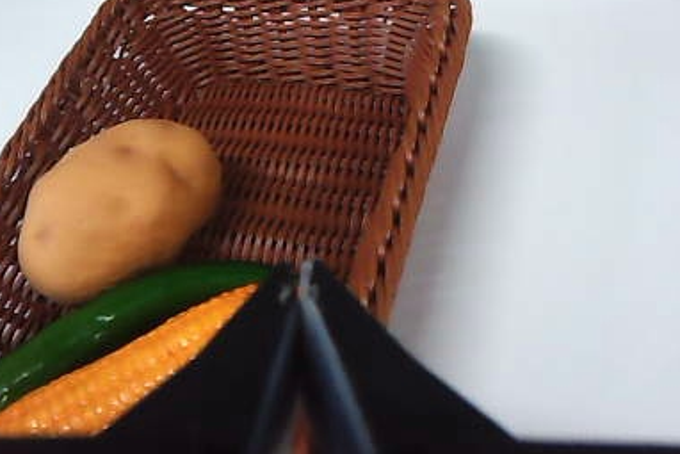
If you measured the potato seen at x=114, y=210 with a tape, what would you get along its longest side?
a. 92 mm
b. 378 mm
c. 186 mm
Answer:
a
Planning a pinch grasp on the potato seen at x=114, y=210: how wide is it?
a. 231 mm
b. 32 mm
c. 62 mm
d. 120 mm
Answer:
c
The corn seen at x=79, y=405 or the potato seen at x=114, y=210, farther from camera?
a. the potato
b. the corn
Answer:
a
